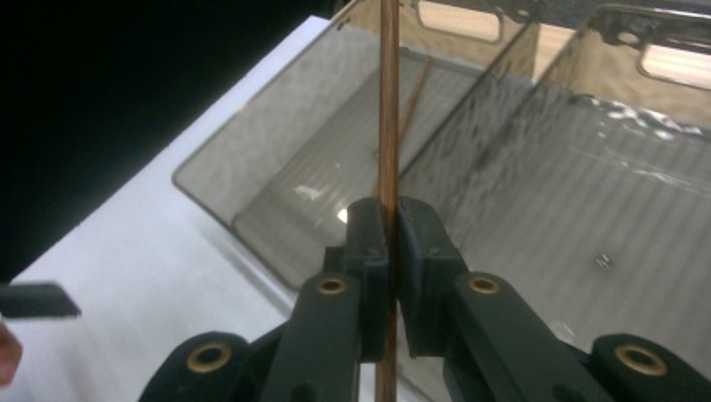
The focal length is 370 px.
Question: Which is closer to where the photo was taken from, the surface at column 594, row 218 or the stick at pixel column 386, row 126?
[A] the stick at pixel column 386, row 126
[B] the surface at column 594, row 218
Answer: A

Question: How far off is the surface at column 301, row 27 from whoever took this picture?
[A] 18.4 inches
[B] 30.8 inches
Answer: A

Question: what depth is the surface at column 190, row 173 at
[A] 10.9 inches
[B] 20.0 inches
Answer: A

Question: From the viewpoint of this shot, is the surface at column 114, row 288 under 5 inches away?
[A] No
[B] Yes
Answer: A

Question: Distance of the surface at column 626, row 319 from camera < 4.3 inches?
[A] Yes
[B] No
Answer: B

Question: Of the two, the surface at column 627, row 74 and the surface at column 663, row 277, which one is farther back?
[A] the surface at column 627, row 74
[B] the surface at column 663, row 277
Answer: A

